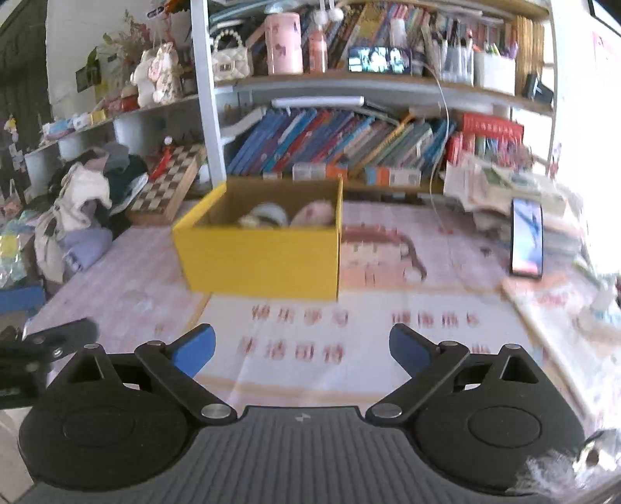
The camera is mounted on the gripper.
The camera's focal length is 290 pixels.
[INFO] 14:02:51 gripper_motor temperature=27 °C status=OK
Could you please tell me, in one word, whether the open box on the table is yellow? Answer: Yes
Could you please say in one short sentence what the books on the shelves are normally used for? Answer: They are normally used for reading and studying.
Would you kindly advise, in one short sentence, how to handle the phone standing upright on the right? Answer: Grip it gently by its edges and avoid pressing on the screen.
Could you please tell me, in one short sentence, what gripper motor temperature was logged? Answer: The logged gripper motor temperature was 27 °C.
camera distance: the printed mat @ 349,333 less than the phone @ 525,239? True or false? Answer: True
